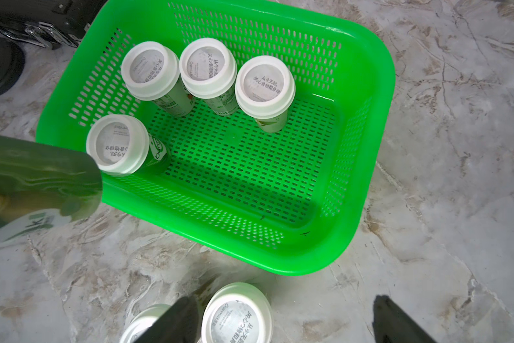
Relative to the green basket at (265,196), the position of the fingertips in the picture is lower.
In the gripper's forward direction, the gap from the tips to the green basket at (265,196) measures 20.5 centimeters.
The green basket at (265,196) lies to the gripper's left.
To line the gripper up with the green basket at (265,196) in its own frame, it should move 3.1 centimeters to the left and 6.5 centimeters down.
